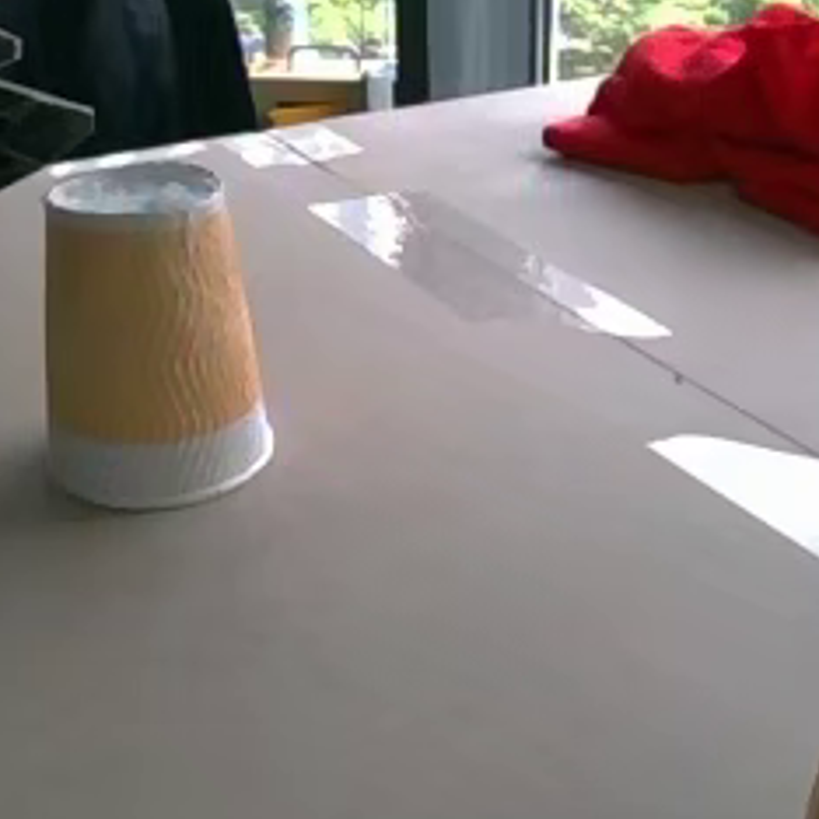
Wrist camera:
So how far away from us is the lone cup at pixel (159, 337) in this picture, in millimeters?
The lone cup at pixel (159, 337) sits about 371 millimeters away.
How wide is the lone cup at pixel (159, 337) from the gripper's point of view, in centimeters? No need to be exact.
I'd put it at 6 centimeters.
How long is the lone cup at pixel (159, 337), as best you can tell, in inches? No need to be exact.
Looks like 4 inches.
